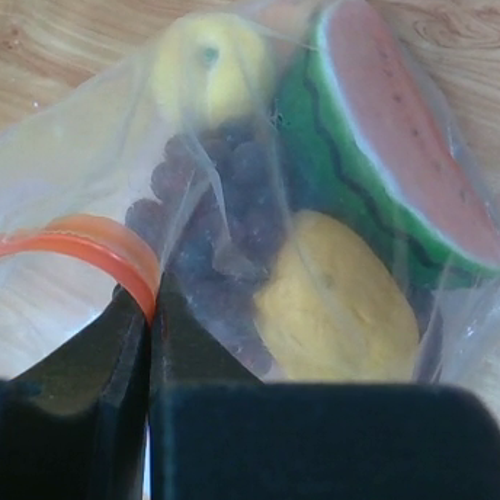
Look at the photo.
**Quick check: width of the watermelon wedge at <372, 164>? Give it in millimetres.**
~84 mm

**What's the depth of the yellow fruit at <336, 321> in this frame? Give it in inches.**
~9.4 in

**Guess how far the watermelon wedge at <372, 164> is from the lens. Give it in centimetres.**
~26.2 cm

